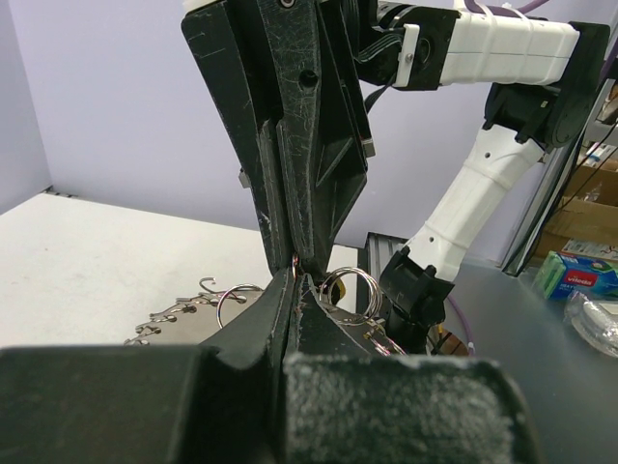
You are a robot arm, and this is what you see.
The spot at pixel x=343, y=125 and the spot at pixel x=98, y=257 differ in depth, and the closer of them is the spot at pixel x=343, y=125.
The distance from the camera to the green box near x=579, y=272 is 68.0 centimetres.
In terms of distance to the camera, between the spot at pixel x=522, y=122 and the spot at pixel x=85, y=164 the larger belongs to the spot at pixel x=85, y=164.
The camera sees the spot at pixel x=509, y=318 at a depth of 66.3 centimetres.
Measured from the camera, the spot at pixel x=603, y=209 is 76.7 centimetres away.
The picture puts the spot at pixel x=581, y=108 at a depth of 39.0 centimetres.
